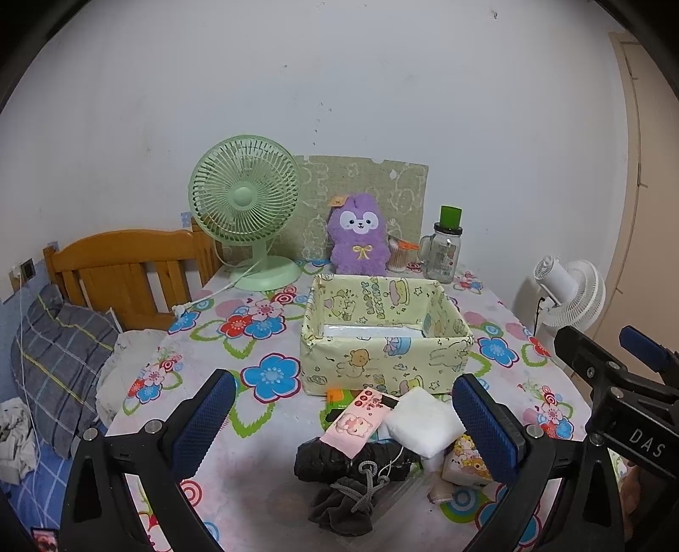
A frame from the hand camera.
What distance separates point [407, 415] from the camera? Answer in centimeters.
The depth is 25.0 centimeters.
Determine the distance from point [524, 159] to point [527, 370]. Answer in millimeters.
Approximately 657 millimeters.
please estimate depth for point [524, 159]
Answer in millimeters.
Approximately 583 millimeters.
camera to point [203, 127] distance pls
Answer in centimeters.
Roughly 50.9 centimeters from the viewpoint.
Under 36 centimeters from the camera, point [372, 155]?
No.
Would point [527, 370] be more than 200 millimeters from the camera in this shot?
Yes.
